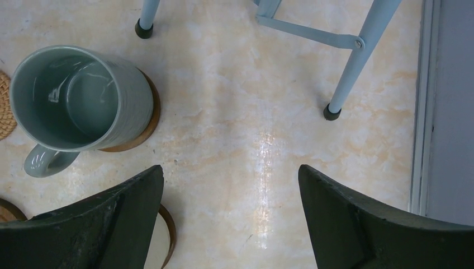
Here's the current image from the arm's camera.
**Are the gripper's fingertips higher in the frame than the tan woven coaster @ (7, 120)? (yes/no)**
No.

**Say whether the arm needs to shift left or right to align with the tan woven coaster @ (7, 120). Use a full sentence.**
Compared with the jaws, the tan woven coaster @ (7, 120) is off to the left.

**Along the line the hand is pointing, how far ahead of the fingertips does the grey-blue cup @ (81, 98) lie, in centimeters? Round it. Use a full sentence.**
The approach-axis offset between the TCP and the grey-blue cup @ (81, 98) is 13 cm.

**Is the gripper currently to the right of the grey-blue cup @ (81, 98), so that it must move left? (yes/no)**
yes

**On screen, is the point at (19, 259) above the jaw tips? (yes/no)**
No.

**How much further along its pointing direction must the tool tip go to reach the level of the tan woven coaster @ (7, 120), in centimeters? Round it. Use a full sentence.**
Ignoring sideways offset, the tan woven coaster @ (7, 120) is ahead of the fingertips along the gripper's axis by 12 cm.

